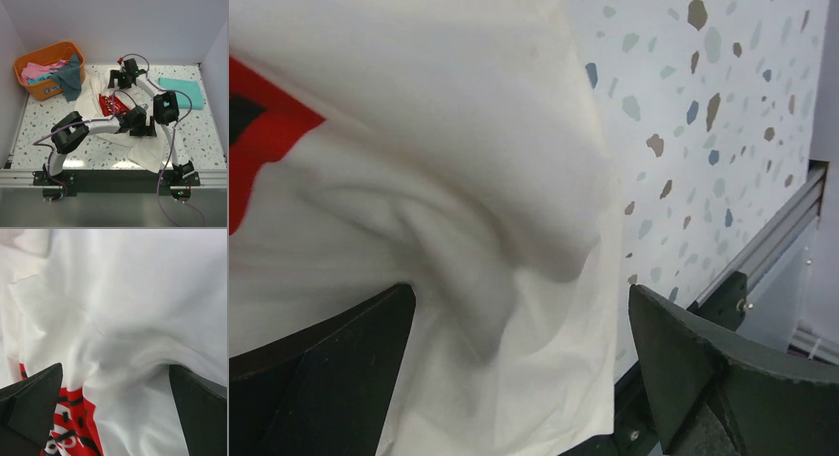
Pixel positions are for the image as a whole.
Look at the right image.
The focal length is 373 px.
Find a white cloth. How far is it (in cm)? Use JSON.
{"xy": [468, 143], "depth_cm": 14.0}
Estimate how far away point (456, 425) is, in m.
0.179
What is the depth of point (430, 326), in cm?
16.1
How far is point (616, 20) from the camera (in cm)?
18.4
